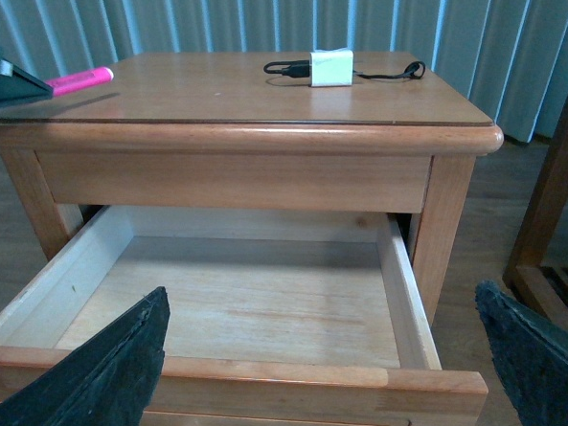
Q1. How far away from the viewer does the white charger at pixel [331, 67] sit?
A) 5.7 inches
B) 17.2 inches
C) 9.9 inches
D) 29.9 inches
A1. B

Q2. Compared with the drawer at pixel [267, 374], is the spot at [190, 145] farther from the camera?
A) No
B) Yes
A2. B

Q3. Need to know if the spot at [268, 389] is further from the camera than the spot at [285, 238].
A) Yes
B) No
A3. B

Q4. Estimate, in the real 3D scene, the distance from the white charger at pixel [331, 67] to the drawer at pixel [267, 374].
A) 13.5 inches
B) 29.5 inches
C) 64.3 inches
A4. A

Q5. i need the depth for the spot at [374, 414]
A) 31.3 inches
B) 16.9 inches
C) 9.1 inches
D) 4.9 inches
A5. C

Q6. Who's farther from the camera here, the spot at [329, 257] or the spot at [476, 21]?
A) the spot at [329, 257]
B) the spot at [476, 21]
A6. B

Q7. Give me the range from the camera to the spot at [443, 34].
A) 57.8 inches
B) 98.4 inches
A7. A

